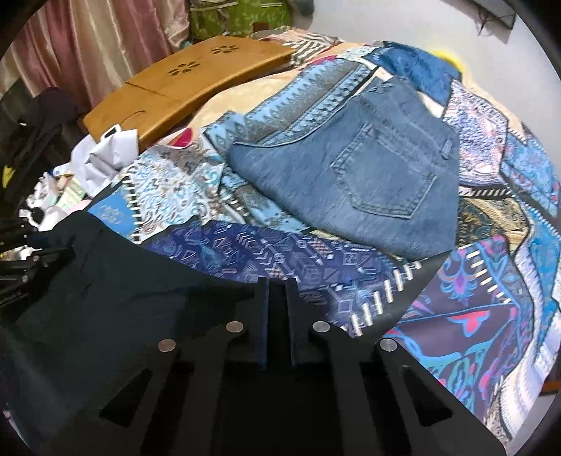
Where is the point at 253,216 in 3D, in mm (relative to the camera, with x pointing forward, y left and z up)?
(210, 21, 16)

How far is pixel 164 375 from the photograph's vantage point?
5.1 centimetres

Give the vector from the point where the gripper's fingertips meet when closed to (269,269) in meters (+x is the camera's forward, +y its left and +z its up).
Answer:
(0.015, 0.005, 0.012)

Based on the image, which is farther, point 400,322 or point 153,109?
point 153,109

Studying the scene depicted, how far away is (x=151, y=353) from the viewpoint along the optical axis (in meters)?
0.060

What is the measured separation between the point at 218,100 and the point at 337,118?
0.169 meters

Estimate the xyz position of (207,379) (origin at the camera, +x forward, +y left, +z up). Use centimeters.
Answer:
(5.1, 2.0, -4.3)

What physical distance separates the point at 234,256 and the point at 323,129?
0.641 ft

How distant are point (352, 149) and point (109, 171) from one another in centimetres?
36.6

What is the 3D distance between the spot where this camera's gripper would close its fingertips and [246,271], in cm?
2.8

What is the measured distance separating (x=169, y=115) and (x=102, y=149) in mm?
131

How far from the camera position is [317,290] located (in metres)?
0.127

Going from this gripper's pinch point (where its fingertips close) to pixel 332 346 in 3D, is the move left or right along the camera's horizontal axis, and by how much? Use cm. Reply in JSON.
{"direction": "right", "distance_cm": 1.9}

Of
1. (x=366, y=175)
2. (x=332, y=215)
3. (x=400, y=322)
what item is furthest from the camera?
(x=366, y=175)

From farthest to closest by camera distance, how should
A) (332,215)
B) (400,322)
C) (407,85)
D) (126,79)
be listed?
(126,79)
(407,85)
(332,215)
(400,322)

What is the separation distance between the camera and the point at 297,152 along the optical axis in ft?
0.762

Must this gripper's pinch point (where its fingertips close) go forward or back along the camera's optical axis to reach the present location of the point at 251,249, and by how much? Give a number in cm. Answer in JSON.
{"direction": "forward", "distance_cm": 2.8}

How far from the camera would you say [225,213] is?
20.6 cm

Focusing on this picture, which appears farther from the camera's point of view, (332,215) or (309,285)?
(332,215)

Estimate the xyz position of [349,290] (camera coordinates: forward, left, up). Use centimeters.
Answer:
(12.2, -4.6, -3.5)

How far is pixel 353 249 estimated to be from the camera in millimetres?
158

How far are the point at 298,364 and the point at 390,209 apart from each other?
0.181 metres

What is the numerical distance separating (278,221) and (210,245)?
0.234 feet

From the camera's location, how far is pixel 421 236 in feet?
0.520

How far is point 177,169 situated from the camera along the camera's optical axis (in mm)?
220

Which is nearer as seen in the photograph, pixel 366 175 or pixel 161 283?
pixel 161 283

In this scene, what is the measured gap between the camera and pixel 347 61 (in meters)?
0.301
